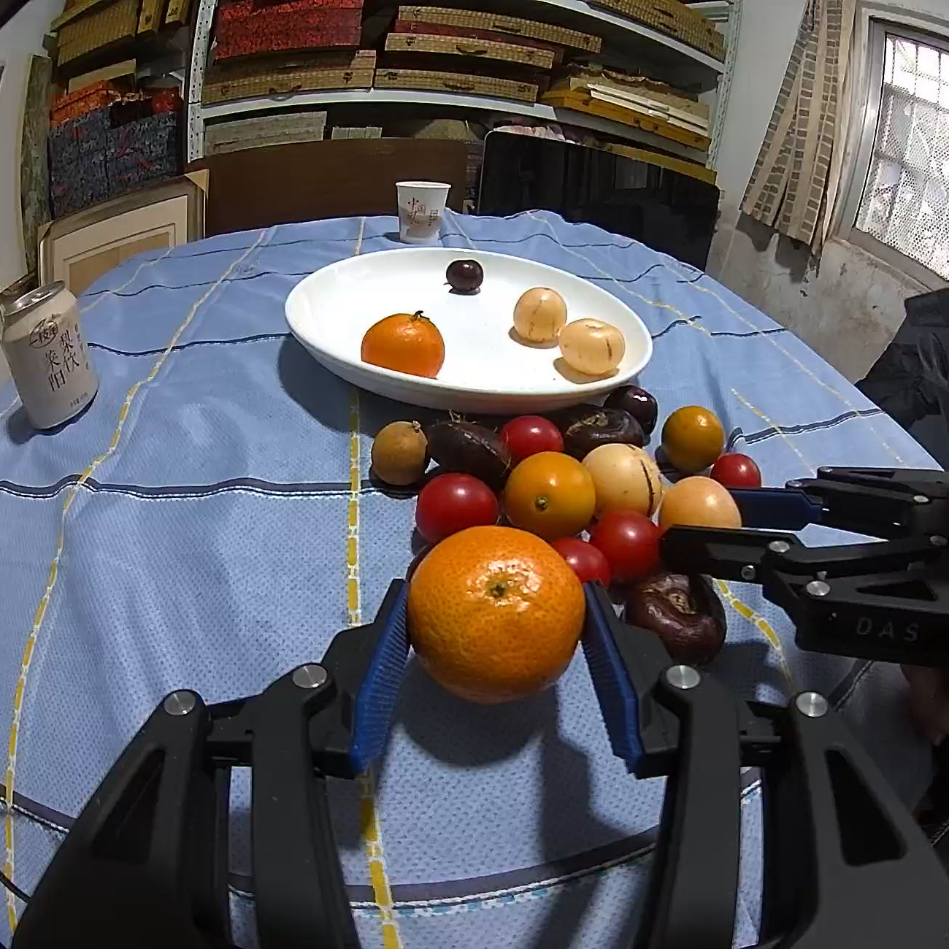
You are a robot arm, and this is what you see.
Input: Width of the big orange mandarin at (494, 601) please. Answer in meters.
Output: about 0.043 meters
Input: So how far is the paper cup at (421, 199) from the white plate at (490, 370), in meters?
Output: about 0.369 meters
